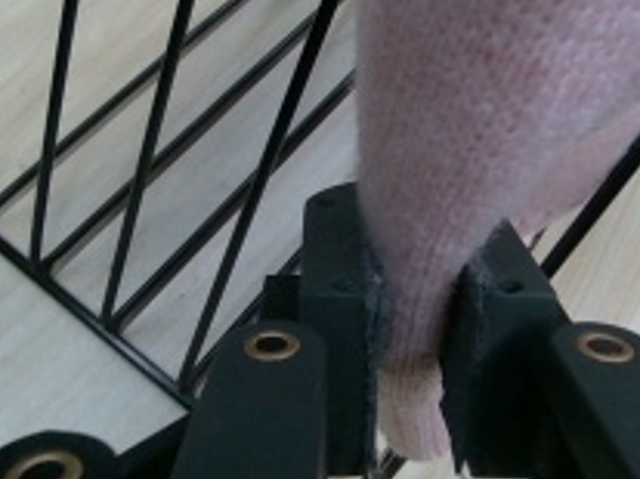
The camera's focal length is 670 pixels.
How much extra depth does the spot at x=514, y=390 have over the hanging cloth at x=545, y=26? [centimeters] 2.3 cm
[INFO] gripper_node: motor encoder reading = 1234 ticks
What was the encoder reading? 1234 ticks
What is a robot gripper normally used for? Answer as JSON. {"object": "robot gripper", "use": "grasping and holding objects"}
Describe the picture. A dark gripper pinches a pale pink knitted fabric item above a black wire frame and a light wood-look surface.
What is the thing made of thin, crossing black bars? It looks like a black wire rack or basket.
